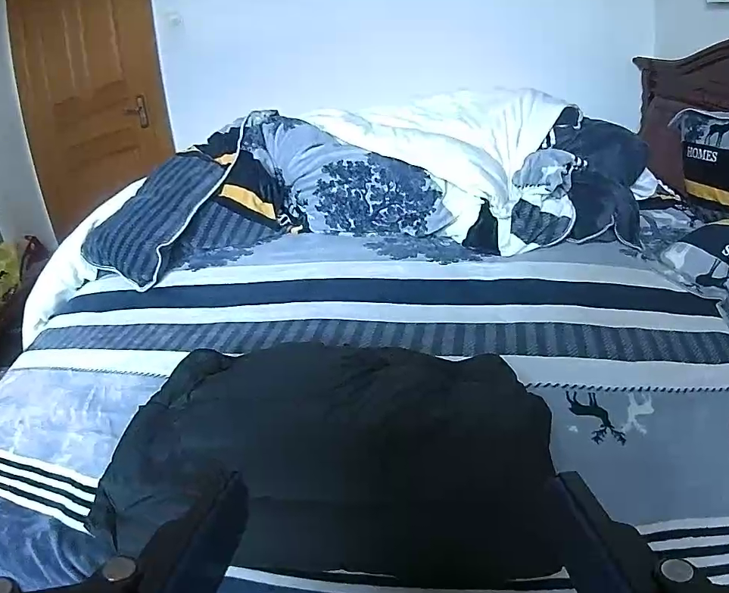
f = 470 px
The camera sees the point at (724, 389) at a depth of 55.5 cm.
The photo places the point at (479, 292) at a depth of 87.3 cm.
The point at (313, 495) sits 45.1 cm from the camera.
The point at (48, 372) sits 78.0 cm from the camera.
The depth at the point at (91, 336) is 89.7 cm.
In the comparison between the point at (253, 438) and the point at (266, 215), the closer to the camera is the point at (253, 438).
